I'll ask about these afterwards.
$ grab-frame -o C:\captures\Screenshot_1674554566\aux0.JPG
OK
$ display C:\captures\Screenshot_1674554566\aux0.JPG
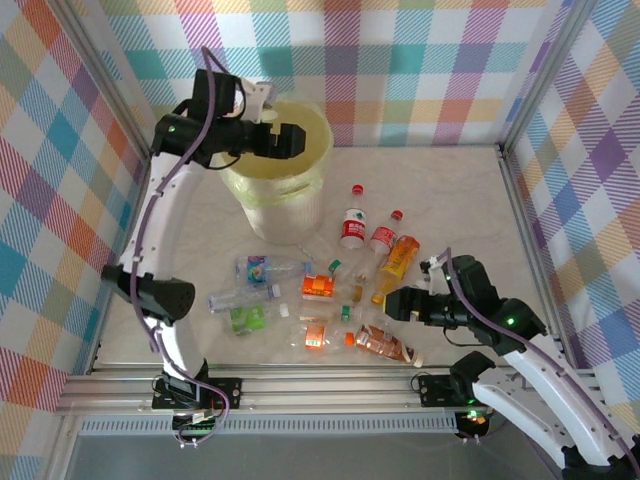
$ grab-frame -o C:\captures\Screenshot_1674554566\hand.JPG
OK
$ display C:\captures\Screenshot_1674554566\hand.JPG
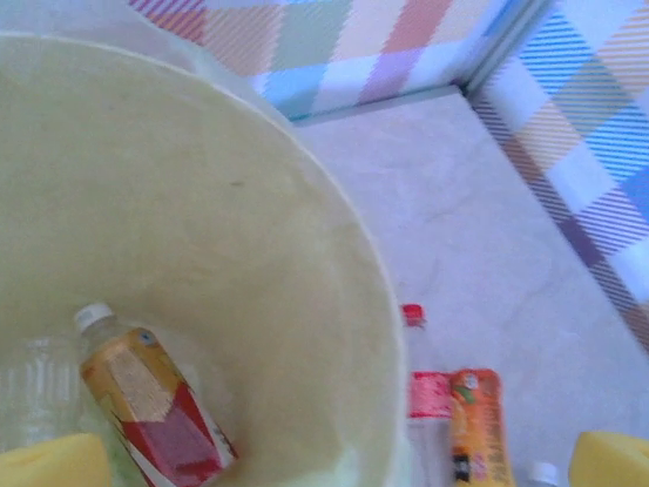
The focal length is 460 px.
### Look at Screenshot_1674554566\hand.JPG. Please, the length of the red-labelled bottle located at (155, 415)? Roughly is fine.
Somewhere around 18 centimetres.

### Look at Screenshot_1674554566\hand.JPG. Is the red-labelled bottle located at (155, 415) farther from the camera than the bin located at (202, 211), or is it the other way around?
The red-labelled bottle, by depth.

